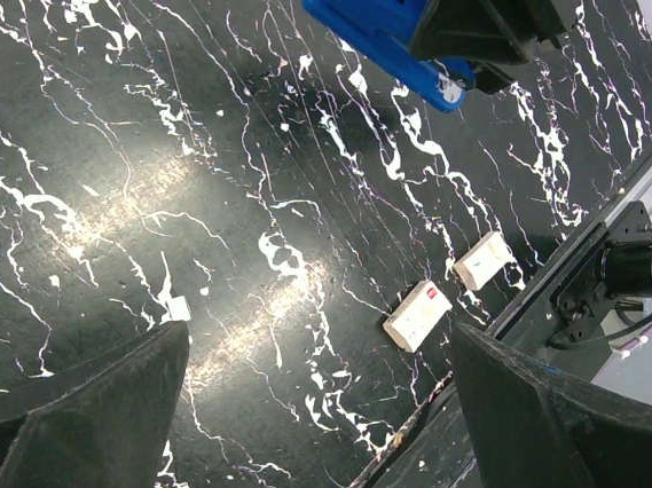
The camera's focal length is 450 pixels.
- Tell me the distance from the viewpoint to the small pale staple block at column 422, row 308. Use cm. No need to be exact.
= 37
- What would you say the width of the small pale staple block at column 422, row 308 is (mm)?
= 34
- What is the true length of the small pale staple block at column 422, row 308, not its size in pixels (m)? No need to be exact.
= 0.06
